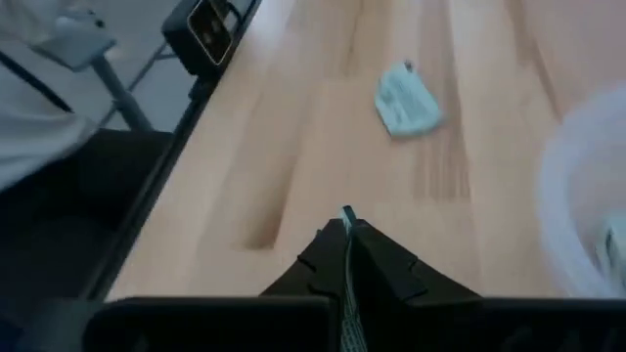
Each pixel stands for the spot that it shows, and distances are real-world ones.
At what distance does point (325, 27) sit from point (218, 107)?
11.7 centimetres

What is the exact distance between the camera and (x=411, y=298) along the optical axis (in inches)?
2.25

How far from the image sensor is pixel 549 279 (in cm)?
12.2

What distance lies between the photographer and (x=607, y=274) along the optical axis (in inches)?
4.56

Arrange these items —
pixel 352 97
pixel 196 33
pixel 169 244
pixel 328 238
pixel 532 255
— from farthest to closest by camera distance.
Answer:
pixel 196 33, pixel 352 97, pixel 169 244, pixel 532 255, pixel 328 238

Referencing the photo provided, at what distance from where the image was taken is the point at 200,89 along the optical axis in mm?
265

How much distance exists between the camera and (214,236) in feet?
0.59

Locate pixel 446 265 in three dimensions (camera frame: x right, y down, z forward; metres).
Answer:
(0.057, 0.038, 0.136)

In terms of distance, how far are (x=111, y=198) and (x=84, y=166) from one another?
0.09 m

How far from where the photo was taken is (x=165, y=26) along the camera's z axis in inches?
9.38

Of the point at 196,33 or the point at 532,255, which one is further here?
the point at 196,33

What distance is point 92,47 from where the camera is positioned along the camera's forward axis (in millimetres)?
541

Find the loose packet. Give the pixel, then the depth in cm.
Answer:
(406, 102), 19.5 cm

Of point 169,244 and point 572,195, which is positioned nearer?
point 572,195

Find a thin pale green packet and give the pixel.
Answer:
(347, 245)

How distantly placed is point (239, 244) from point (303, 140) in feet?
0.25

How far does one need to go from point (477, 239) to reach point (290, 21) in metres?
0.26

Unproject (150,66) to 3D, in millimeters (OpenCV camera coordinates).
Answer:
(-1034, -705, 1964)

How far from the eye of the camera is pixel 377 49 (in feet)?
0.78
